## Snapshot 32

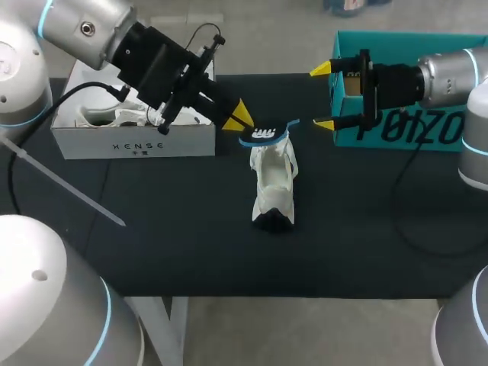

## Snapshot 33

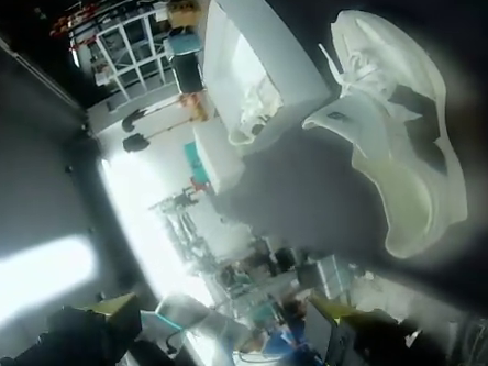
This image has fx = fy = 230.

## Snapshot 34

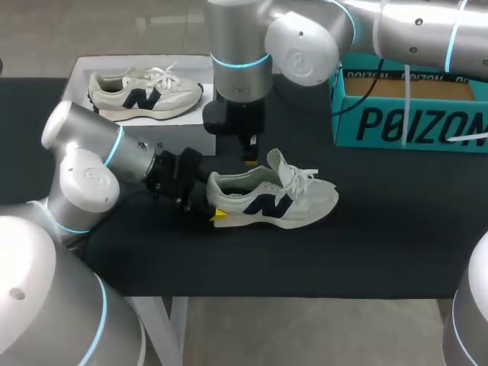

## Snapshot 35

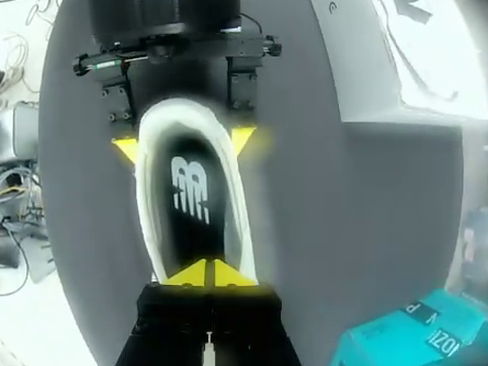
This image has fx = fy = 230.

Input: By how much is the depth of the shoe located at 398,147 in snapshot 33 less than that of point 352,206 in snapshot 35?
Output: 9.0 centimeters.
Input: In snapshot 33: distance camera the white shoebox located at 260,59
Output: 34.0 centimeters.
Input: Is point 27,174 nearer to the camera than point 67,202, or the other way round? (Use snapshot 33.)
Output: Point 27,174.
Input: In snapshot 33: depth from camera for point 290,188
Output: 70.1 centimeters.
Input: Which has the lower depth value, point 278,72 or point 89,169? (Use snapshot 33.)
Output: Point 278,72.
